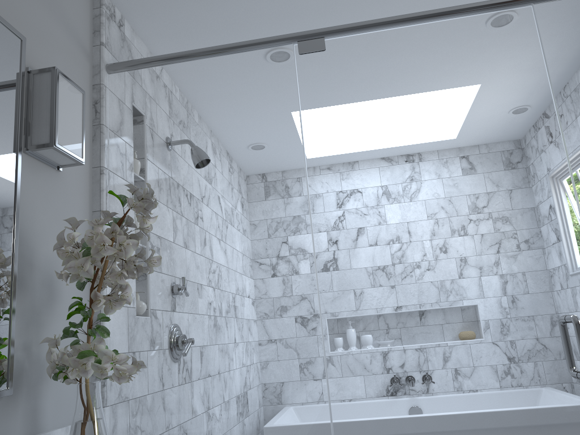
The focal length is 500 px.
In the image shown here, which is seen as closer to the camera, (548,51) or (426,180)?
(548,51)

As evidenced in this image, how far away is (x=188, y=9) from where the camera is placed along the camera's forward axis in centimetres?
211

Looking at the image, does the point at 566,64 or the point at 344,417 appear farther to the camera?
the point at 566,64

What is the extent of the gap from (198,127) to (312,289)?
2.52 meters

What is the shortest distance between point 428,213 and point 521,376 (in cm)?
211

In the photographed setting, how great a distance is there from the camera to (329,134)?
693 cm

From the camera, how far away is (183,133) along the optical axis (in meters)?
6.18

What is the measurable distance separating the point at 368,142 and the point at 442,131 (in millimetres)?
958

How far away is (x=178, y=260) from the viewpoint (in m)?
5.23

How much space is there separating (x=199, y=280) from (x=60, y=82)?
3978 millimetres

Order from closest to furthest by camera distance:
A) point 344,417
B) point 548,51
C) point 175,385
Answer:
point 175,385 < point 344,417 < point 548,51

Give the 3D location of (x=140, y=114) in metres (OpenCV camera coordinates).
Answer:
(-1.77, -1.21, 5.92)

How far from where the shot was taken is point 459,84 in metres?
5.96

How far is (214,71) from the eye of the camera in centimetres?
630

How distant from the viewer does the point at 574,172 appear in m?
5.58

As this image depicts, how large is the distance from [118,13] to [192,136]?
13.9 ft

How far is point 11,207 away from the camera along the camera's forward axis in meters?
1.30

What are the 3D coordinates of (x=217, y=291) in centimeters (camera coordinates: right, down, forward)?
(-79, 81, 546)

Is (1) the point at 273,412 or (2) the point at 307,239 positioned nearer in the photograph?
(1) the point at 273,412

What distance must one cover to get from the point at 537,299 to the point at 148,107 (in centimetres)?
491

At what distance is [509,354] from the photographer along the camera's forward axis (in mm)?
5154

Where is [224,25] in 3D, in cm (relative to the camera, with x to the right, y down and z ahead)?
(-29, -86, 224)

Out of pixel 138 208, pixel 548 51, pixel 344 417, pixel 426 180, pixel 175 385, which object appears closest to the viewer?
pixel 138 208
